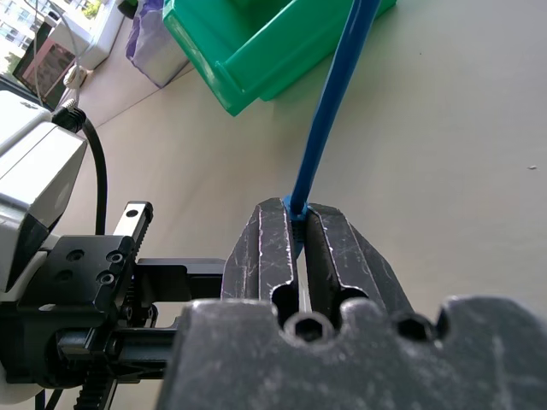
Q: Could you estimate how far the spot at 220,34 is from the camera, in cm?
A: 23.4 centimetres.
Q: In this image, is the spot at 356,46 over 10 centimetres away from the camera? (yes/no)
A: No.
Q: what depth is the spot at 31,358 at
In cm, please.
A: 10.7 centimetres.
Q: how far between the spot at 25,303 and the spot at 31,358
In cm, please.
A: 2.0 centimetres.
